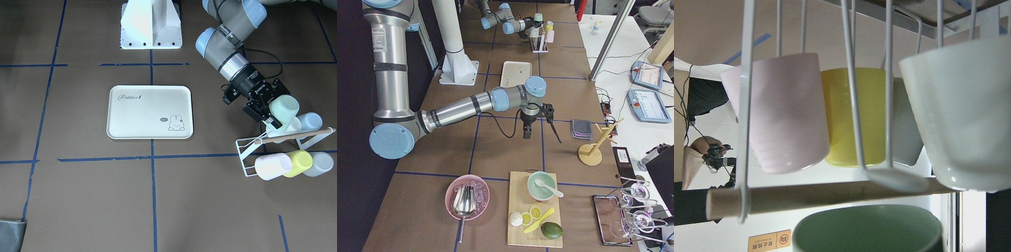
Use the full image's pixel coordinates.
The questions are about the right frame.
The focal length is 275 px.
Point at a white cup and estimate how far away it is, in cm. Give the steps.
Pixel: (971, 110)
Edge pixels: (964, 42), (992, 191)
Apparent span = √((992 − 964)² + (191 − 42)²) = 152 px
Actual span ≈ 8.1 cm
Depth = focal length × actual span ÷ apparent span = 275 × 8.1 ÷ 152 = 14.7 cm
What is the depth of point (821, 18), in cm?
31.0
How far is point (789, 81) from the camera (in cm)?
17.7
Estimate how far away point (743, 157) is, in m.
0.129
